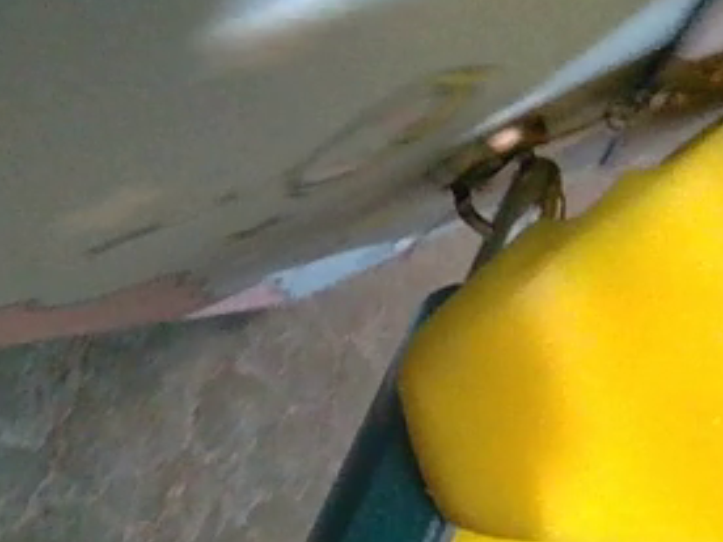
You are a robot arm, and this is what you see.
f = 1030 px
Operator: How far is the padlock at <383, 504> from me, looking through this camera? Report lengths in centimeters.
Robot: 8.0 centimeters
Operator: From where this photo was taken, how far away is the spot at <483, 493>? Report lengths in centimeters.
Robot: 7.7 centimeters
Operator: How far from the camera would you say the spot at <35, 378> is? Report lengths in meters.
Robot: 0.138 meters
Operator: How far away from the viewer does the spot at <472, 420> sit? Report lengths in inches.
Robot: 3.0 inches
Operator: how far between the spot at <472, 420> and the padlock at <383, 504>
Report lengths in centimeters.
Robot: 1.0 centimeters
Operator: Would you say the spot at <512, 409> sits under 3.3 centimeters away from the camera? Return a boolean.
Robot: false
